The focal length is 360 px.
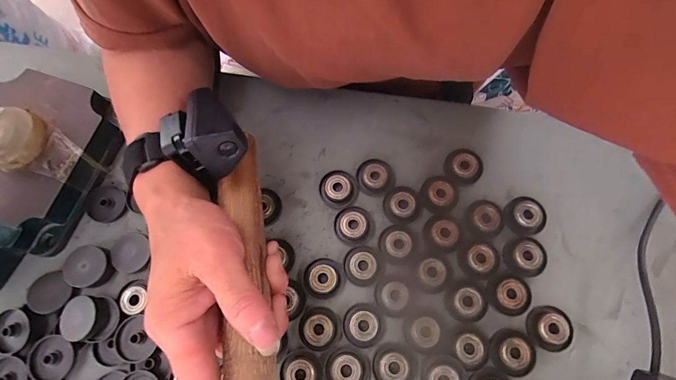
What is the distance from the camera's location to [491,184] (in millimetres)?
313

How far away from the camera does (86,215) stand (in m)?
0.311

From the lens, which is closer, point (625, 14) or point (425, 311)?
point (625, 14)

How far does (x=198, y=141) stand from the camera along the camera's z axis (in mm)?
206

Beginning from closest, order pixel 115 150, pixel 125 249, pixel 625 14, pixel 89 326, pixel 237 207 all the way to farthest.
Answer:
pixel 625 14 < pixel 237 207 < pixel 89 326 < pixel 125 249 < pixel 115 150

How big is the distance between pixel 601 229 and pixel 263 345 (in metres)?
0.291

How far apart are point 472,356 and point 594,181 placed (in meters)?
0.188

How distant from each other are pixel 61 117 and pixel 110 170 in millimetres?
57

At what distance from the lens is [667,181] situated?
7.79 inches

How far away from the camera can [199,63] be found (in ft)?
0.973

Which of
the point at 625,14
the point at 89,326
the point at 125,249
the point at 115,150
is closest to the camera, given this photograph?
the point at 625,14

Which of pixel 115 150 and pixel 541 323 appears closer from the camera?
pixel 541 323

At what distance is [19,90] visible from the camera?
1.015 ft

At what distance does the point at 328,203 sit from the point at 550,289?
19.2cm

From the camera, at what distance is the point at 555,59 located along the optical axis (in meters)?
0.225

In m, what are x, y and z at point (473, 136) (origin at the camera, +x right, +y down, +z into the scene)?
(0.125, -0.049, 0.327)

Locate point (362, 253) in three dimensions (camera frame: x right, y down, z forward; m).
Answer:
(0.020, 0.051, 0.288)

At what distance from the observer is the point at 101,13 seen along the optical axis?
235 mm

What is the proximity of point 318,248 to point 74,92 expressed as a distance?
0.833 ft

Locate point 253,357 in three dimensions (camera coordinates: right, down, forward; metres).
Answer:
(-0.044, 0.088, 0.187)

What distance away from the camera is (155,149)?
0.228m

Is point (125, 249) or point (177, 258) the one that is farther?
point (125, 249)
